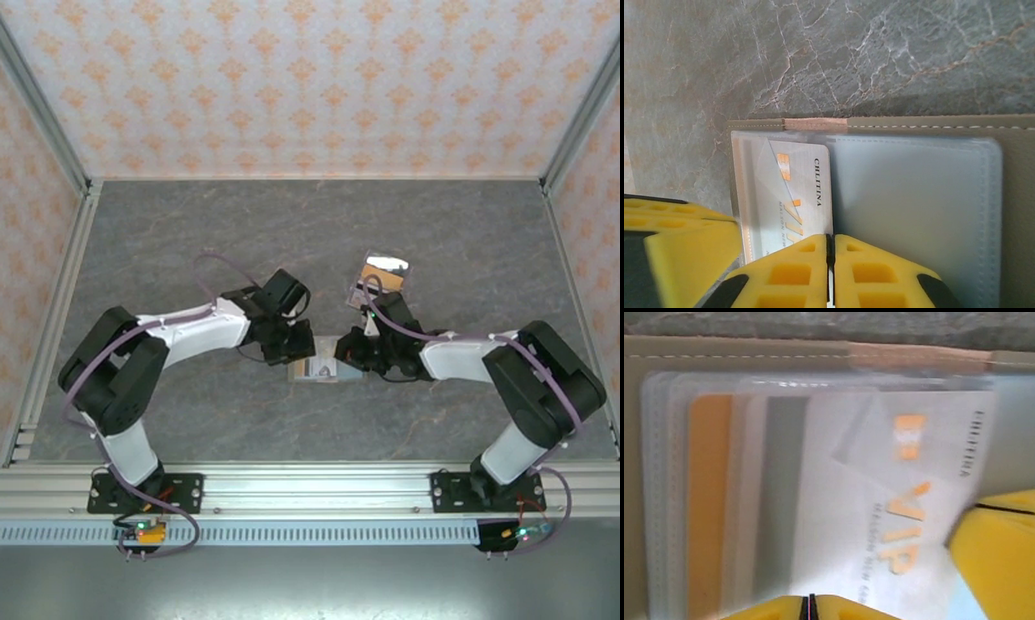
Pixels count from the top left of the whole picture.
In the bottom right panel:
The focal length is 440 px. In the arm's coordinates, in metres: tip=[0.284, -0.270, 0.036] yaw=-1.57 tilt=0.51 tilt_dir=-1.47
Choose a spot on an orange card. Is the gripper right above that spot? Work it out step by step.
Orange card: pixel (709, 509)
Going straight down, the gripper lands at: (784, 583)
Gap right in the picture ≈ -0.015 m
Gap up in the picture ≈ 0.023 m
Picture right, in the arm's axes = (cos(yaw), sin(yaw)) = (cos(-1.57), sin(-1.57)) = (0.001, -1.000)
Picture up, in the arm's axes = (-sin(yaw), cos(yaw)) = (1.000, 0.001)
Move = gap right · picture right + gap up · picture up = -0.015 · (0.001, -1.000) + 0.023 · (1.000, 0.001) = (0.023, 0.015) m
New position = tip + move = (0.284, -0.270) + (0.023, 0.015) = (0.307, -0.255) m
Length of the move = √(0.023² + 0.015²) = 0.027 m
Lined up (within 0.02 m)? 0.027 ≥ 0.02, so no
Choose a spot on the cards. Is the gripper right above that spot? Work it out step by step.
Cards: pixel (786, 509)
Going straight down, the gripper lands at: (784, 583)
Gap right in the picture ≈ 0.001 m
Gap up in the picture ≈ 0.020 m
Picture right, in the arm's axes = (cos(yaw), sin(yaw)) = (cos(-1.57), sin(-1.57)) = (0.001, -1.000)
Picture up, in the arm's axes = (-sin(yaw), cos(yaw)) = (1.000, 0.001)
Move = gap right · picture right + gap up · picture up = 0.001 · (0.001, -1.000) + 0.020 · (1.000, 0.001) = (0.020, -0.001) m
New position = tip + move = (0.284, -0.270) + (0.020, -0.001) = (0.304, -0.271) m
Length of the move = √(0.020² + (-0.001)²) = 0.02002 m
Lined up (within 0.02 m)? 0.02002 ≥ 0.02, so no
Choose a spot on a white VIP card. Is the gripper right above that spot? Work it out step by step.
White VIP card: pixel (897, 520)
Going straight down, the gripper lands at: (784, 583)
Gap right in the picture ≈ 0.031 m
Gap up in the picture ≈ 0.009 m
Picture right, in the arm's axes = (cos(yaw), sin(yaw)) = (cos(-1.57), sin(-1.57)) = (0.001, -1.000)
Picture up, in the arm's axes = (-sin(yaw), cos(yaw)) = (1.000, 0.001)
Move = gap right · picture right + gap up · picture up = 0.031 · (0.001, -1.000) + 0.009 · (1.000, 0.001) = (0.009, -0.031) m
New position = tip + move = (0.284, -0.270) + (0.009, -0.031) = (0.293, -0.301) m
Length of the move = √(0.009² + (-0.031)²) = 0.032 m
Lined up (within 0.02 m)? 0.032 ≥ 0.02, so no
